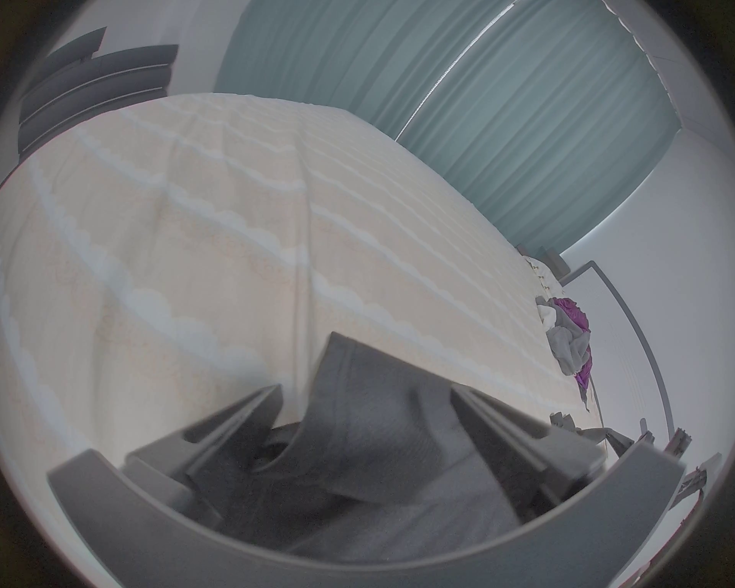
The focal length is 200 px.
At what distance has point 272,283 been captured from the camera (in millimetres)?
114

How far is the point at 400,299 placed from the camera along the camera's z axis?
0.172 metres

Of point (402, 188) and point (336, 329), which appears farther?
point (402, 188)

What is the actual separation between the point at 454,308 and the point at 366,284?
0.119 meters

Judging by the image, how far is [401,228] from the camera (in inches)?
9.97

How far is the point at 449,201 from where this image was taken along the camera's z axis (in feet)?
1.914

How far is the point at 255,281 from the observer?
10.8cm

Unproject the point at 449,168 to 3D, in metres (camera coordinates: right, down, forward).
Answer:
(0.581, -0.887, 1.204)

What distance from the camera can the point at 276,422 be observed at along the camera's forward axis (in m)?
0.079

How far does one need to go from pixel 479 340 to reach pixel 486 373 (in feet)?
0.130

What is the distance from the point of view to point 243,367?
0.082 meters

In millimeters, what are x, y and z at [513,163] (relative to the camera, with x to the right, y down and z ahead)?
(1043, -930, 1057)

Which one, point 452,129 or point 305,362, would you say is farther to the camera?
point 452,129

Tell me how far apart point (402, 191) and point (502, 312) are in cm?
28.6

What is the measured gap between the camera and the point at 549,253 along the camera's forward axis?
1.417 meters

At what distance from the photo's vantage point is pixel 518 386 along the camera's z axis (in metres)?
0.213

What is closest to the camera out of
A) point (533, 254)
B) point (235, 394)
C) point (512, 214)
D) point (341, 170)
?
point (235, 394)

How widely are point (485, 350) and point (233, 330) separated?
245 mm

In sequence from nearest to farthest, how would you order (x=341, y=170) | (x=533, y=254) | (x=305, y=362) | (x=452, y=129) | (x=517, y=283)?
1. (x=305, y=362)
2. (x=341, y=170)
3. (x=517, y=283)
4. (x=452, y=129)
5. (x=533, y=254)

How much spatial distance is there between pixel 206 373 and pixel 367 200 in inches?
9.68

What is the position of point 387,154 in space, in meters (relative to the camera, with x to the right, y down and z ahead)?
(0.060, -0.413, 0.514)

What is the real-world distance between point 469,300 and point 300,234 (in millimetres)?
226
